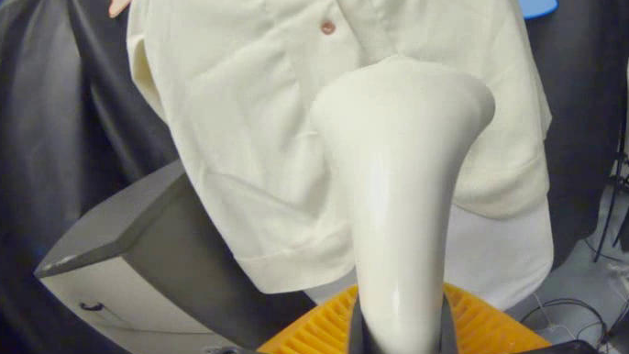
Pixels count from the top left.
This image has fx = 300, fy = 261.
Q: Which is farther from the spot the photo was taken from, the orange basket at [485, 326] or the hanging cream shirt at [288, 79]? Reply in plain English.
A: That would be the hanging cream shirt.
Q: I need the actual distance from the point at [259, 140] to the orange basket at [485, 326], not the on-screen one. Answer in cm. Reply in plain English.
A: Straight line: 26.4 centimetres.
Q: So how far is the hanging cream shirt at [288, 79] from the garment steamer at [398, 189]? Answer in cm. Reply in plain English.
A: Around 20.7 centimetres, point to point.
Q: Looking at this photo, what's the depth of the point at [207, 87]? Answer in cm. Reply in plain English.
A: Approximately 29.0 centimetres.
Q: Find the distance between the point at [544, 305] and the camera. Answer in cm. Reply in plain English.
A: About 70.0 centimetres from the camera.
